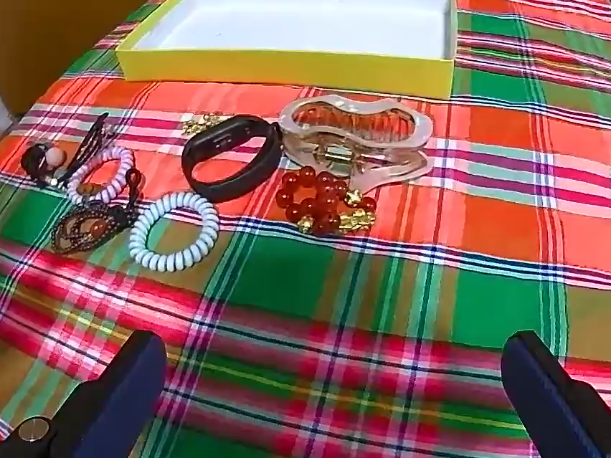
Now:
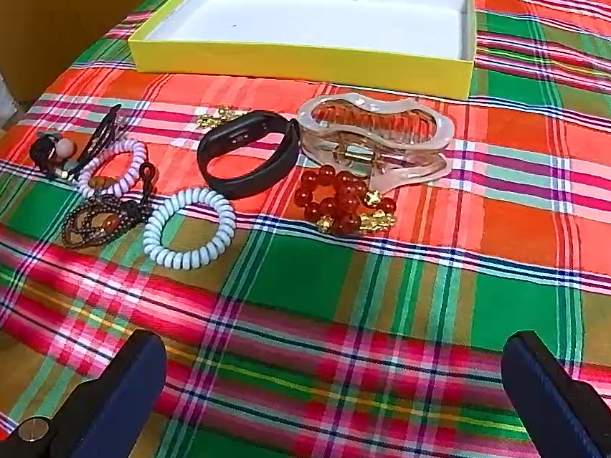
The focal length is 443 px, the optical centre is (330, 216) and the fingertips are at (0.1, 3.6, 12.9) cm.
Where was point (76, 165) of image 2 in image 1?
[65, 173]
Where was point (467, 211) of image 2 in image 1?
[449, 208]
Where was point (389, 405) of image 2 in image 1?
[370, 401]
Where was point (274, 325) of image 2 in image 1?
[256, 325]
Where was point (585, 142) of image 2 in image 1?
[570, 138]
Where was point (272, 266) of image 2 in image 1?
[254, 267]
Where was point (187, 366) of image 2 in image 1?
[171, 366]
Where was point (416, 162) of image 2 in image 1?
[396, 161]
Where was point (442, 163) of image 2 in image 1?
[422, 161]
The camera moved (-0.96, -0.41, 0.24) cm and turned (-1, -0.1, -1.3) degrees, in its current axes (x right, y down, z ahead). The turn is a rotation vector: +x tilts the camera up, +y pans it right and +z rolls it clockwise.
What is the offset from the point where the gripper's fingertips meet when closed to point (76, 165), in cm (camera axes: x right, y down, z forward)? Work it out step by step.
In image 1: (65, 173)
Lens distortion: too large to triangulate
Depth ≈ 27.0 cm
Right of the camera ≈ -17.7 cm
Down from the camera ≈ -3.5 cm
From the fingertips = (right, down, depth) - fingertips = (-17.7, -3.5, 27.0) - (0.1, 3.6, 12.9) = (-17.8, -7.1, 14.1) cm
Between the fingers? no
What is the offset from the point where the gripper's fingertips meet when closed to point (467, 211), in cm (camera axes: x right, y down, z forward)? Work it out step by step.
In image 1: (449, 208)
Lens distortion: too large to triangulate
Depth ≈ 24.0 cm
Right of the camera ≈ 7.7 cm
Down from the camera ≈ -0.3 cm
From the fingertips = (right, down, depth) - fingertips = (7.7, -0.3, 24.0) - (0.1, 3.6, 12.9) = (7.6, -3.9, 11.1) cm
Between the fingers? no
